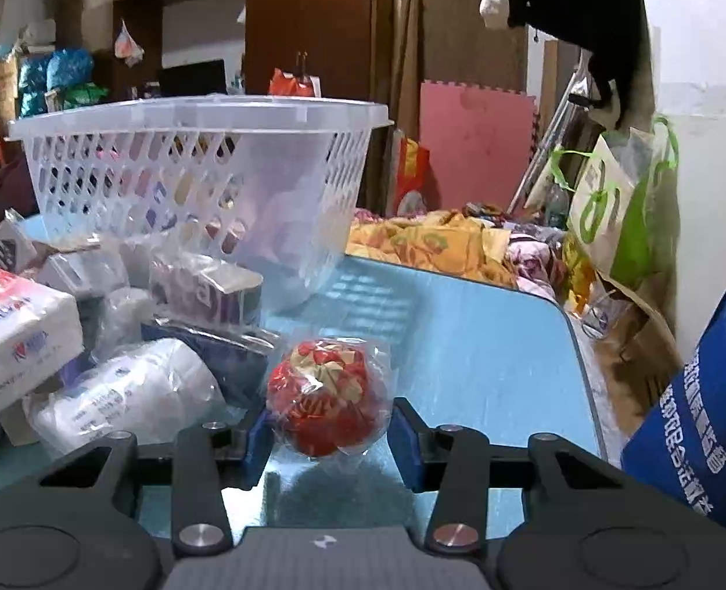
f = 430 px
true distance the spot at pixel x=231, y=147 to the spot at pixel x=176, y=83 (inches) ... 121.1
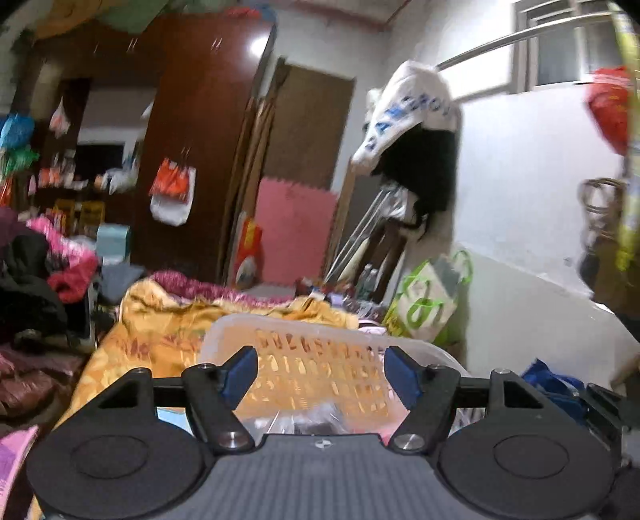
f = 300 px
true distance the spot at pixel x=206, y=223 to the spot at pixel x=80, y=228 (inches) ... 45.8
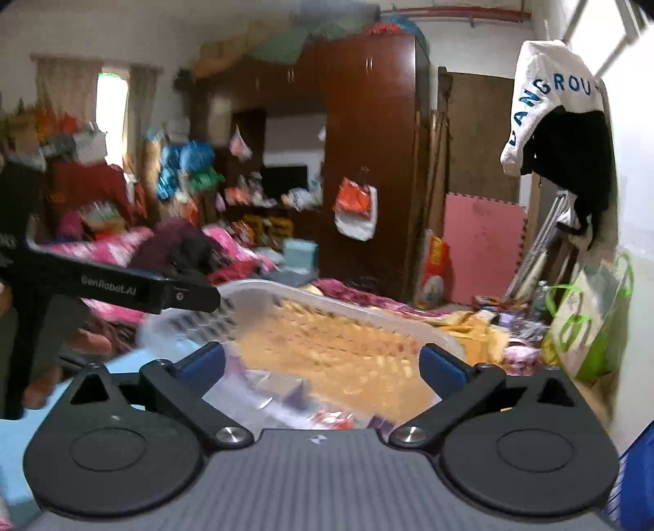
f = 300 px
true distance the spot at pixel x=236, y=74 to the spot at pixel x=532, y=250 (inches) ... 122.8
